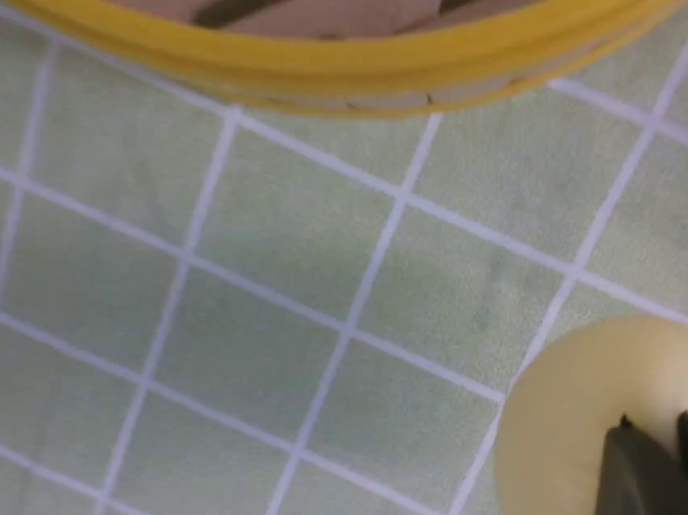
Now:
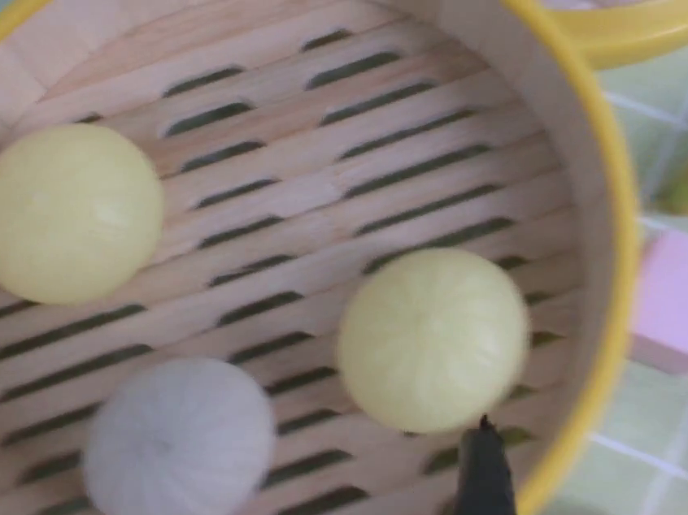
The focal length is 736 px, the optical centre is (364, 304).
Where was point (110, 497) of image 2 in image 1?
out of view
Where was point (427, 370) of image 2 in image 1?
out of view
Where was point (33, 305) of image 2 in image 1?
out of view
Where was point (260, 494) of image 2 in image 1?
out of view
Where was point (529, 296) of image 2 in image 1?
out of view
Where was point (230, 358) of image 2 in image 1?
out of view
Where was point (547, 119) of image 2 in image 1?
out of view
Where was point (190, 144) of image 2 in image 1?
out of view
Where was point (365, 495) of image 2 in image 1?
out of view
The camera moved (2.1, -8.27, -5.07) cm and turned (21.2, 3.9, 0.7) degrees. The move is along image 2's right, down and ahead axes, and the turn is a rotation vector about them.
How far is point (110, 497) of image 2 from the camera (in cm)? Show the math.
In image 1: out of view, so can't triangulate
Depth by eye ≈ 19.7 cm
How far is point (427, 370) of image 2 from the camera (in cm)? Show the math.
In image 1: out of view, so can't triangulate
Depth by eye ≈ 19.9 cm
